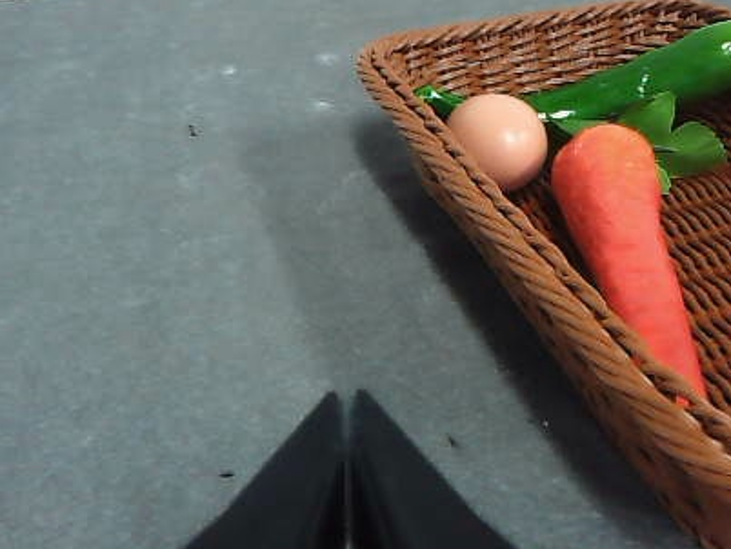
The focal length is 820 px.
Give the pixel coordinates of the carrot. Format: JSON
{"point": [626, 235]}
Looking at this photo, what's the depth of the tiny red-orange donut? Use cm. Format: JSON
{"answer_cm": null}
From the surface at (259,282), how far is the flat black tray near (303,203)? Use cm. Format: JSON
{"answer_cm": null}
